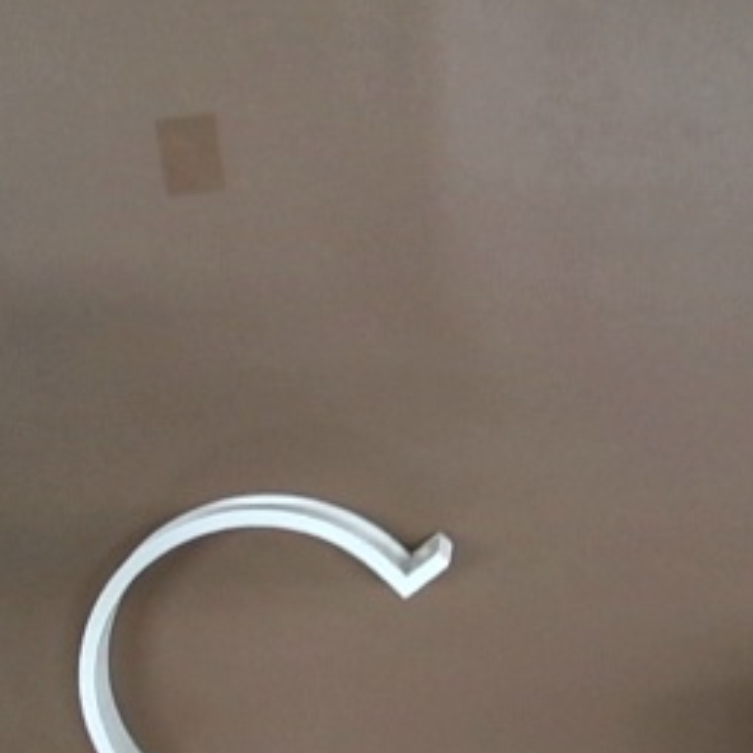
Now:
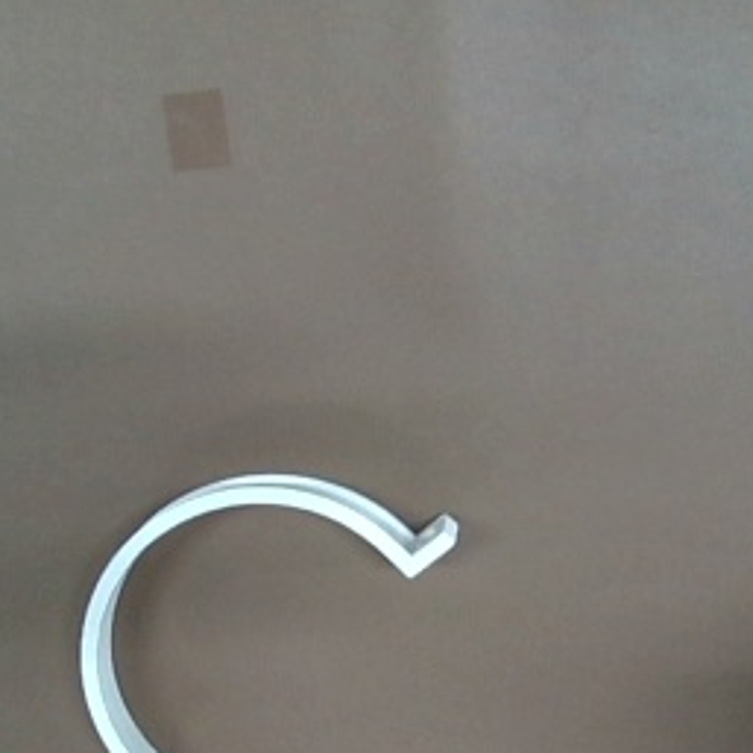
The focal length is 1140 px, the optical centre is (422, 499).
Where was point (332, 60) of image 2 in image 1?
[325, 84]
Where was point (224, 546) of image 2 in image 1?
[220, 567]
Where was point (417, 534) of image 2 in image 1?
[412, 554]
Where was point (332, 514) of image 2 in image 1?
[326, 535]
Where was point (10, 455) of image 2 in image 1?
[6, 477]
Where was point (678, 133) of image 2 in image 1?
[669, 156]
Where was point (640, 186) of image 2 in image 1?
[631, 208]
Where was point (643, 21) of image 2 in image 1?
[634, 46]
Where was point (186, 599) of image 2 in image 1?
[182, 618]
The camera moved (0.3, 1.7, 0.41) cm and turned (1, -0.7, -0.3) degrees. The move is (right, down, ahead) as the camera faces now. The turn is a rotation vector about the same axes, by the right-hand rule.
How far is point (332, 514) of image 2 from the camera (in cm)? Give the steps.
In image 1: (326, 535)
Lens distortion: small
Corrected for the turn = (326, 535) rotated by (-1, 0.7, 0.3) degrees = (340, 554)
Parallax in y = 554 - 514 = 40 px
Pixels from centre = 554 - 499 = 55 px
Depth = (focal length * move down - pixels from centre * move ahead) / parallax = (1140 * 1.7 - 55 * 0.41) / 40 = (1938 - 22.55) / 40 = 1915.45 / 40 = 47.9 cm
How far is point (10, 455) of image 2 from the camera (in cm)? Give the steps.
In image 1: (6, 477)
Lens distortion: small
Corrected for the turn = (6, 477) rotated by (-1, 0.7, 0.3) degrees = (22, 495)
Parallax in y = 495 - 455 = 40 px
Pixels from centre = 495 - 499 = -4 px
Depth = (focal length * move down - pixels from centre * move ahead) / parallax = (1140 * 1.7 - (-4) * 0.41) / 40 = (1938 - (-1.64)) / 40 = 1939.64 / 40 = 48.5 cm
